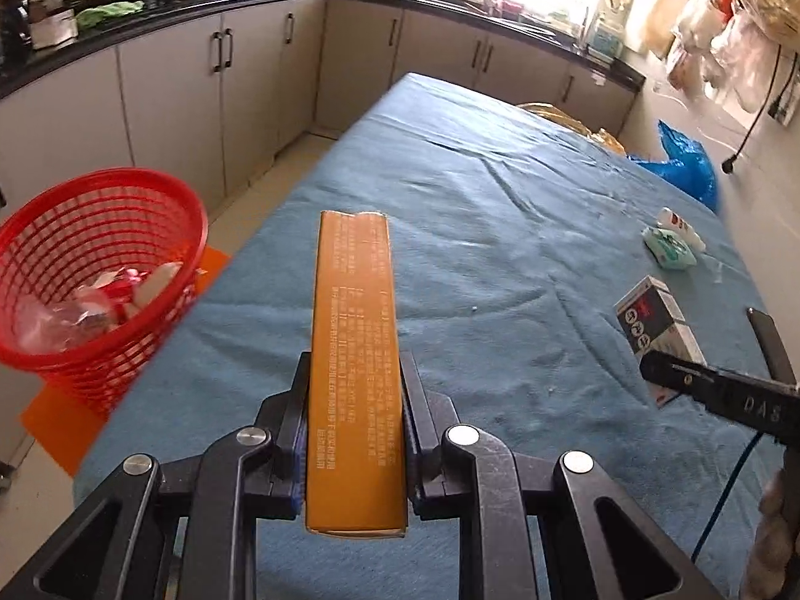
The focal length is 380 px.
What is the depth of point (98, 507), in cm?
5.0
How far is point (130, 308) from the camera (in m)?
0.296
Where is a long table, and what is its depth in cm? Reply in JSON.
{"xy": [483, 237], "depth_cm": 30.1}
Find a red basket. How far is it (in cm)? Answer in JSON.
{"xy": [82, 273], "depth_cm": 30.9}
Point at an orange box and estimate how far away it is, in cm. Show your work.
Position in the image: (353, 366)
Edges: (310, 374), (400, 374)
Span in pixels = 400 - 310 = 90 px
True span: about 2.3 cm
Distance from the camera = focal length * true span / span in pixels = 380 * 2.3 / 90 = 9.7 cm
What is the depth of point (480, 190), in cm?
35.5
